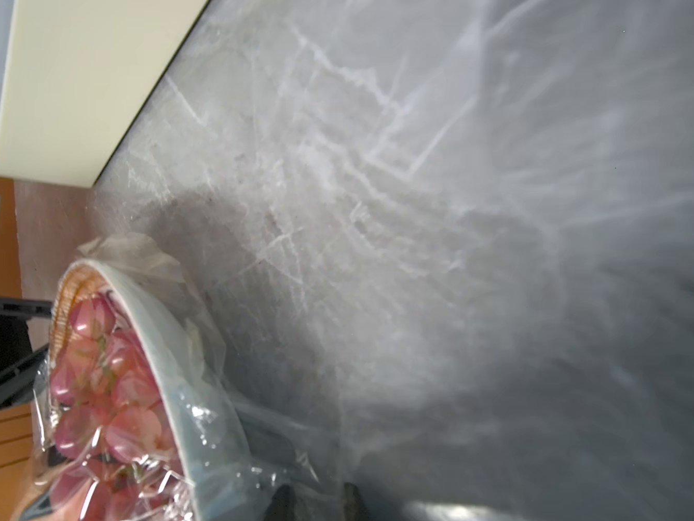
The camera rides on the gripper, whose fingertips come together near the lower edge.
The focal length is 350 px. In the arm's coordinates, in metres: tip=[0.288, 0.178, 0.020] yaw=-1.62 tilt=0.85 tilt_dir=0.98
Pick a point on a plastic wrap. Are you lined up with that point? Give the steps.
Plastic wrap: pixel (148, 494)
Going straight down, the gripper lands at: (345, 486)
Gap right in the picture ≈ -0.055 m
Gap up in the picture ≈ -0.010 m
Picture right, in the arm's axes = (cos(yaw), sin(yaw)) = (cos(-1.62), sin(-1.62)) = (-0.049, -0.999)
Picture up, in the arm's axes = (-sin(yaw), cos(yaw)) = (0.999, -0.049)
Move = gap right * picture right + gap up * picture up = -0.055 * (-0.049, -0.999) + (-0.010) * (0.999, -0.049) = (-0.007, 0.055) m
Target = tip + move = (0.288, 0.178) + (-0.007, 0.055) = (0.281, 0.233) m
Length of the move = sqrt((-0.007)^2 + 0.055^2) = 0.055 m
Lined up (within 0.02 m)? 0.055 >= 0.02, so no
